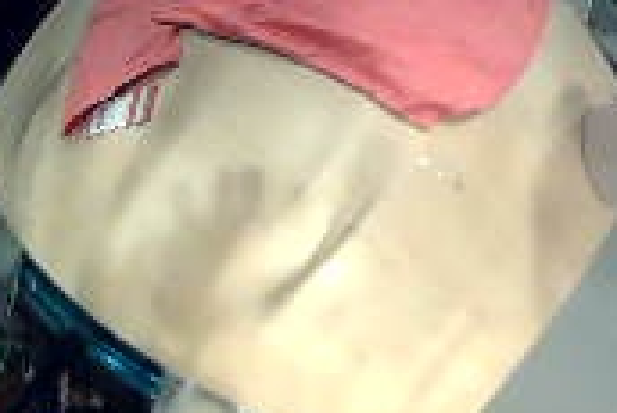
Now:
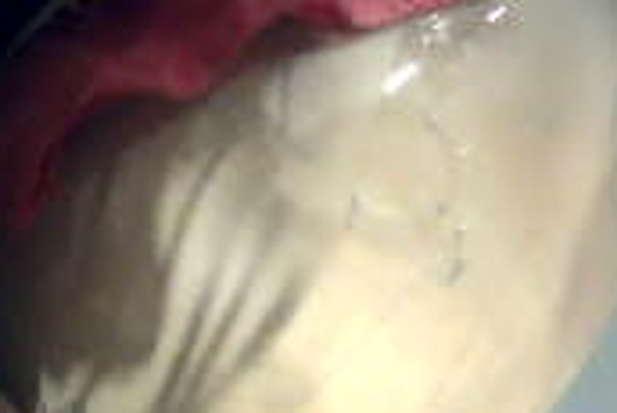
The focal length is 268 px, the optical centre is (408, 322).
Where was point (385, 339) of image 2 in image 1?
[434, 207]
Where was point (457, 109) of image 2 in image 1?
[454, 130]
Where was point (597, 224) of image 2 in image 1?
[550, 175]
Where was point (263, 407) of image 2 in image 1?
[390, 222]
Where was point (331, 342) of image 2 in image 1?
[415, 203]
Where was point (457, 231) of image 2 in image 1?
[459, 171]
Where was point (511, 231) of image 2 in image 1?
[485, 173]
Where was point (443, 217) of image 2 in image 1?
[453, 165]
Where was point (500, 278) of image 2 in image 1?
[483, 193]
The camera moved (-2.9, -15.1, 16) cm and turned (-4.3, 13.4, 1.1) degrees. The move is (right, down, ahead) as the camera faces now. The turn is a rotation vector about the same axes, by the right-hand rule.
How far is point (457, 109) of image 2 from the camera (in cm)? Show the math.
In image 1: (454, 130)
Lens distortion: too large to triangulate
Depth by eye ~ 7.9 cm
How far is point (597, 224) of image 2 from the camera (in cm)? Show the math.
In image 1: (550, 175)
Lens distortion: too large to triangulate
Depth by eye ~ 16.8 cm
